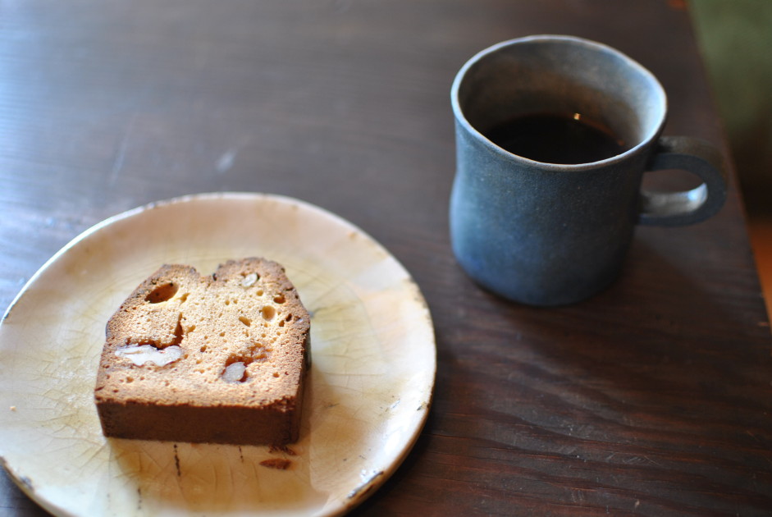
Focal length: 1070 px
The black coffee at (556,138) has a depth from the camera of 42.4 cm.
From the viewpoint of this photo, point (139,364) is 37.2 cm away.
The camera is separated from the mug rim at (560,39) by 42.5 cm.
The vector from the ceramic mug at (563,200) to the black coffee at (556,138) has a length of 4.7 cm.
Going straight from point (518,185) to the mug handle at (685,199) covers 7.8 cm.
